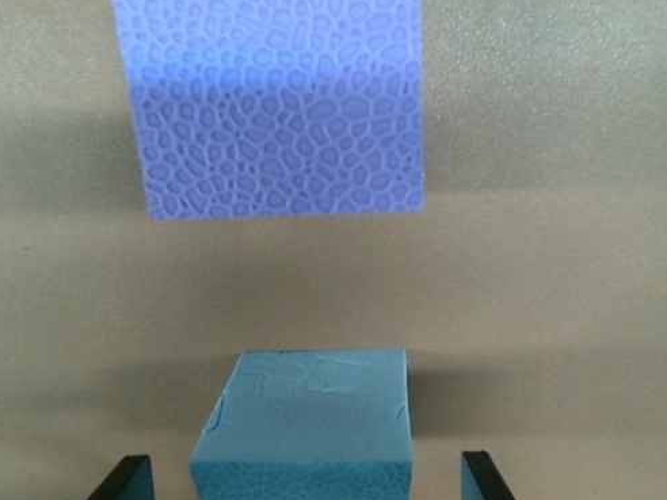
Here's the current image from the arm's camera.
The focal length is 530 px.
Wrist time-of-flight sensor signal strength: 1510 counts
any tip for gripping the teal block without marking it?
Grip gently by opposite sides
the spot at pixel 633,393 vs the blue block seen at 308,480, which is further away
The spot at pixel 633,393
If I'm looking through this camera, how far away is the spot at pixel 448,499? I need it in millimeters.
198 mm
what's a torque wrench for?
It tightens a fastener to a set torque so it's neither too loose nor too tight.
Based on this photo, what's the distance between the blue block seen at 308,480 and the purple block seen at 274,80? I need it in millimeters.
94 mm
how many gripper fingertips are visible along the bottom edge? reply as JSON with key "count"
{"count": 2}
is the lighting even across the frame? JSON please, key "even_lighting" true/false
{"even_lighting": false}
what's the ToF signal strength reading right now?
The ToF signal strength is 1510 counts.
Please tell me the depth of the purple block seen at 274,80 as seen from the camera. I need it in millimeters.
98 mm
